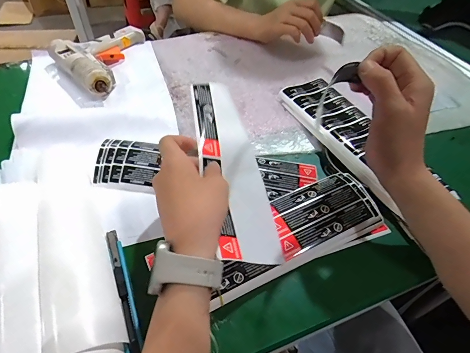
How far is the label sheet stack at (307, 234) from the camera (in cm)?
33.6
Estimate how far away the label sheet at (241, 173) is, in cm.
35.4
